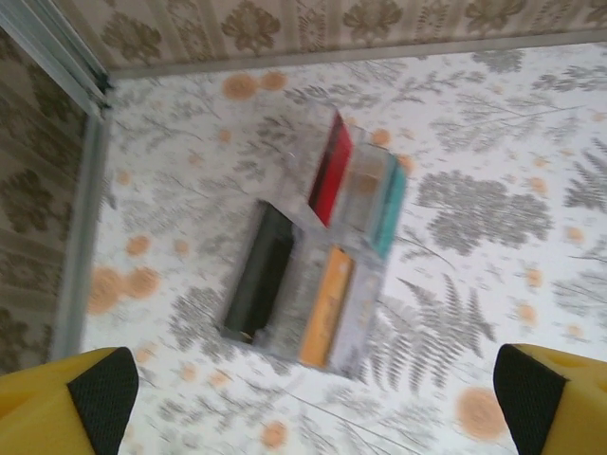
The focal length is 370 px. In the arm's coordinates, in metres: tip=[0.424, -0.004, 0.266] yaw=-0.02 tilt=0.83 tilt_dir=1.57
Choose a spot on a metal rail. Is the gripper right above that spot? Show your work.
Metal rail: pixel (77, 238)
Where the gripper would land: (320, 369)
Error right in the image: about -0.249 m
Error up in the image: about 0.130 m
Image right, in the arm's axes = (cos(yaw), sin(yaw)) = (cos(-0.02), sin(-0.02)) = (1.000, -0.020)
Image up, in the arm's axes = (-sin(yaw), cos(yaw)) = (0.020, 1.000)
Move = error right * image right + error up * image up = -0.249 * (1.000, -0.020) + 0.130 * (0.020, 1.000) = (-0.246, 0.135) m
Goal = tip + move = (0.424, -0.004) + (-0.246, 0.135) = (0.178, 0.131) m
Length of the move = sqrt((-0.246)^2 + 0.135^2) = 0.281 m
Lined up (within 0.02 m)? 0.281 >= 0.02, so no
